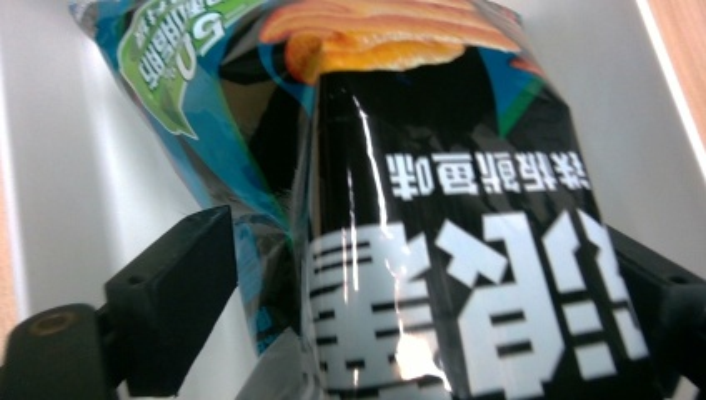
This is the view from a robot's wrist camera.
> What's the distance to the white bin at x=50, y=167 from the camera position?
119 millimetres
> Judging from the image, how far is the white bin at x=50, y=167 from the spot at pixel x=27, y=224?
22 millimetres
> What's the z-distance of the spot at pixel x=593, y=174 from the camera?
143 millimetres
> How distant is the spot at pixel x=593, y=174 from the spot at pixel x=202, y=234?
146 millimetres
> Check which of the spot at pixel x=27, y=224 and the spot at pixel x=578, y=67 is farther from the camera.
the spot at pixel x=578, y=67
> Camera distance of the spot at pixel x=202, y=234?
75 millimetres
